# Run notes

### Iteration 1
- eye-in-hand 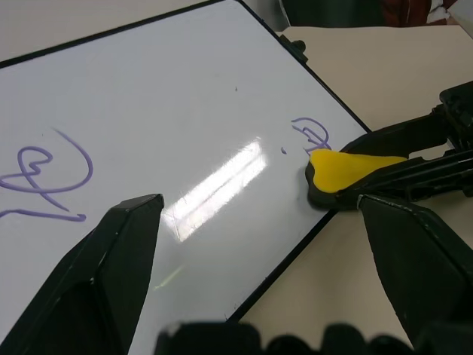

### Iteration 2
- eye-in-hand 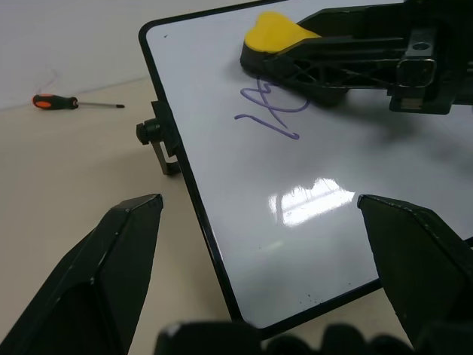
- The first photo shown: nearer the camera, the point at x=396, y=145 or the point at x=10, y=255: the point at x=10, y=255
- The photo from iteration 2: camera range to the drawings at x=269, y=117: 7.2 inches
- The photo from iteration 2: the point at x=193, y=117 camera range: 7.0 inches
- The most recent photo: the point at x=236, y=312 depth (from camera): 5.7 inches
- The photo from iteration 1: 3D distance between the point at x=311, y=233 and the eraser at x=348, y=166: 2.0 inches
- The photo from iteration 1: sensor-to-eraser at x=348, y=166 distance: 7.6 inches
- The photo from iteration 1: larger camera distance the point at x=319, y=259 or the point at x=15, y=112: the point at x=319, y=259
